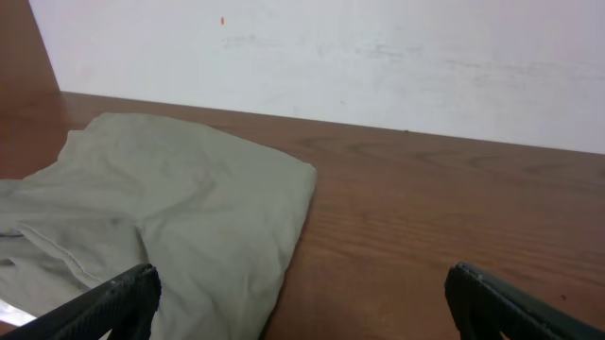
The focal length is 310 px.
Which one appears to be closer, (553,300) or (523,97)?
(553,300)

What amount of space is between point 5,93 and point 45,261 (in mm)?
533

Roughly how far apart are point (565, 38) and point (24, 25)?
935 millimetres

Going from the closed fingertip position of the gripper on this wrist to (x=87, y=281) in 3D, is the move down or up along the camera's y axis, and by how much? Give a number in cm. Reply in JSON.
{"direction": "down", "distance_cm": 3.3}

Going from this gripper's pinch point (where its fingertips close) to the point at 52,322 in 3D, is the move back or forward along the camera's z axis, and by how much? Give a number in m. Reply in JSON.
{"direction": "back", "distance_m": 0.036}

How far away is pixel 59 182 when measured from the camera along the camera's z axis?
295 millimetres

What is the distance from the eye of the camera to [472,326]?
0.084 metres

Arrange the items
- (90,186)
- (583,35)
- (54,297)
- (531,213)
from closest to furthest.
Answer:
(54,297)
(90,186)
(531,213)
(583,35)

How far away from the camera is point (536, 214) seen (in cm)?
41.7

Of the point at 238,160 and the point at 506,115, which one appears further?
the point at 506,115

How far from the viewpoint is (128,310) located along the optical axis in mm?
79

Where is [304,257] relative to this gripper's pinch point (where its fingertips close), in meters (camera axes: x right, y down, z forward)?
(0.001, 0.056, 0.221)

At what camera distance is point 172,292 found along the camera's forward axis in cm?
20.5

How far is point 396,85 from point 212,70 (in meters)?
0.346

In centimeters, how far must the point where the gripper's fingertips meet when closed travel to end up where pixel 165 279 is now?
16.1

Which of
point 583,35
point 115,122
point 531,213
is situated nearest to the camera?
point 115,122

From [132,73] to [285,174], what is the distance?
0.454 metres

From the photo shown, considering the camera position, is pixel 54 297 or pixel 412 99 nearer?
pixel 54 297

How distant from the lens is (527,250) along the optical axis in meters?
0.354

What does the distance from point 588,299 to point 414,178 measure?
0.757ft

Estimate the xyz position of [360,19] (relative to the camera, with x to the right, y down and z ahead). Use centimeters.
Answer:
(9.3, -25.4, 51.2)

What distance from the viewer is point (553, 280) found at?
32.0 centimetres

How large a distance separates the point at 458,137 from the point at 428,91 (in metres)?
0.120

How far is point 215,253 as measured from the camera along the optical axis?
0.816 ft

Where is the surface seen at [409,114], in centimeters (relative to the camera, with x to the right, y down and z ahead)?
(20.2, -10.8, 59.1)

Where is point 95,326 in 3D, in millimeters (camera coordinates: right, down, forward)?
(-46, 34, 67)

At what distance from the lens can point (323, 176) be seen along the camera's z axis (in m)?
0.447
